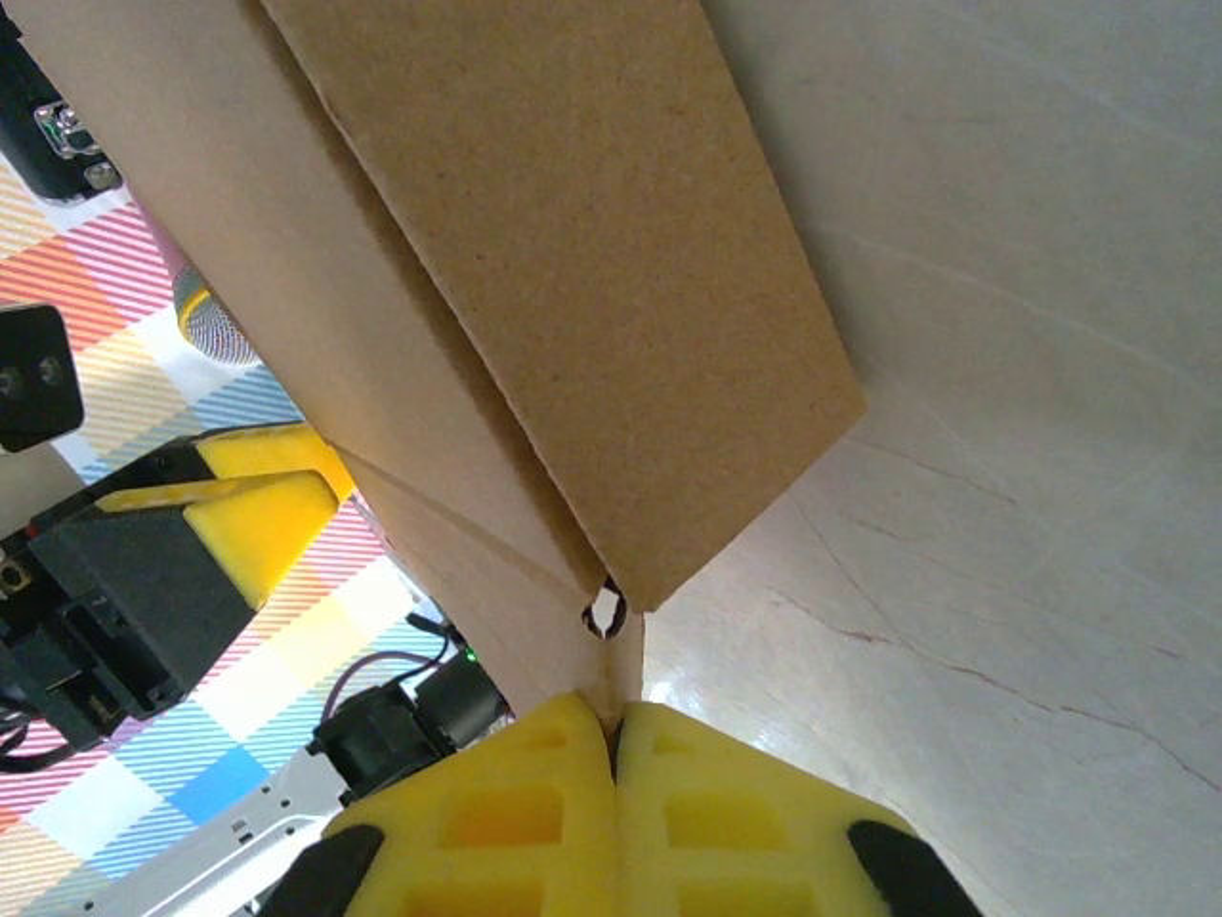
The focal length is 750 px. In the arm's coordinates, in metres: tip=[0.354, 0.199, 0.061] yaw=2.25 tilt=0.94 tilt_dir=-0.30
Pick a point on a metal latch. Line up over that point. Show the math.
Metal latch: at (58, 130)
Where the gripper would land: (868, 508)
Gap right in the picture ≈ -0.311 m
Gap up in the picture ≈ -0.047 m, after correcting for the viewing angle (in raw pixels, the point is above the landing spot)
Picture right, in the arm's axes = (cos(yaw), sin(yaw)) = (cos(2.25), sin(2.25)) = (-0.628, 0.778)
Picture up, in the arm's axes = (-sin(yaw), cos(yaw)) = (-0.778, -0.628)
Move = gap right × picture right + gap up × picture up = -0.311 × (-0.628, 0.778) + (-0.047) × (-0.778, -0.628) = (0.232, -0.212) m
Goal = tip + move = (0.354, 0.199) + (0.232, -0.212) = (0.586, -0.013) m
Distance to move = √(0.232² + (-0.212)²) = 0.314 m
Lined up already (within 0.02 m)? 0.314 ≥ 0.02, so no
